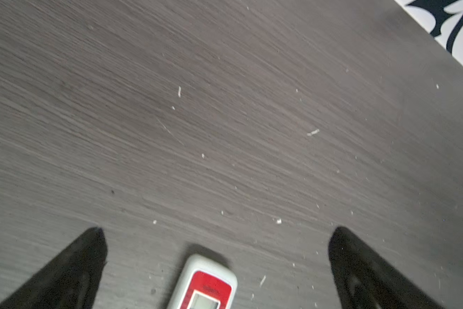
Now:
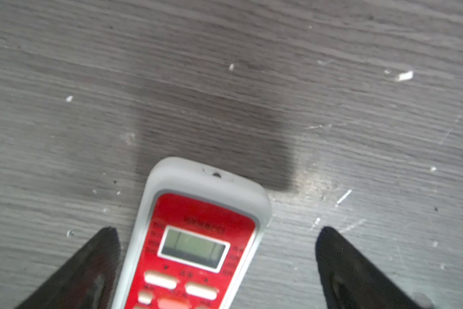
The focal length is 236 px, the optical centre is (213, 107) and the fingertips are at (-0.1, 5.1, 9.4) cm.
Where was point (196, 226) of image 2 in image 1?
[207, 291]
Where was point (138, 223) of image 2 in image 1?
[176, 294]
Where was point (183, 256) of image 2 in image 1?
out of view
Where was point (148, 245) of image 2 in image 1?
[183, 304]
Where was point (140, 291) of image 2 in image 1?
out of view
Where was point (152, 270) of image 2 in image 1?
out of view
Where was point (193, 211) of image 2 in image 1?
[207, 282]
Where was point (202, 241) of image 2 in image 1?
[208, 301]
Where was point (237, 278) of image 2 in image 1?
out of view
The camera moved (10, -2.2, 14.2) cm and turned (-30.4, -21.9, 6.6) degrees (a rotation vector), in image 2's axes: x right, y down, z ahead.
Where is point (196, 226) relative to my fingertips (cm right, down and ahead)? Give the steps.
Same point in image 1: (207, 291)
Lens distortion: small
Without the rotation = (207, 291) rotated by (30.4, 21.9, -6.6) degrees = (306, 138)
Shift in x = 306 − 196 = 110 px
Pixels from centre = 306 − 213 = 93 px
Depth = (focal length × move right − pixels from centre × move ahead) ÷ shift = (236 × 10 − 93 × 14.2) ÷ 110 = (2360 − 1320.6) ÷ 110 = 1039.4 ÷ 110 = 9.4 cm
Right of the camera ≈ -0.7 cm
Down from the camera ≈ 4.5 cm
From the fingertips = (right, down, depth) − fingertips = (-0.7, 4.5, 9.4) − (-0.1, 5.1, 9.4) = (-0.6, -0.6, 0.0) cm
Between the fingers? yes
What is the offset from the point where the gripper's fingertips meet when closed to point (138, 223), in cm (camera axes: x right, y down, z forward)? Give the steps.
Same point in image 1: (176, 294)
Lens distortion: small
Without the rotation = (176, 294) rotated by (30.4, 21.9, -6.6) degrees = (279, 139)
Shift in x = 279 − 138 = 141 px
Pixels from centre = 279 − 213 = 66 px
Depth = (focal length × move right − pixels from centre × move ahead) ÷ shift = (236 × 10 − 66 × 14.2) ÷ 141 = (2360 − 937.2) ÷ 141 = 1422.8 ÷ 141 = 10.1 cm
Right of the camera ≈ -3.2 cm
Down from the camera ≈ 4.7 cm
From the fingertips = (right, down, depth) − fingertips = (-3.2, 4.7, 10.1) − (-0.1, 5.1, 9.4) = (-3.1, -0.4, 0.7) cm
Between the fingers? maybe
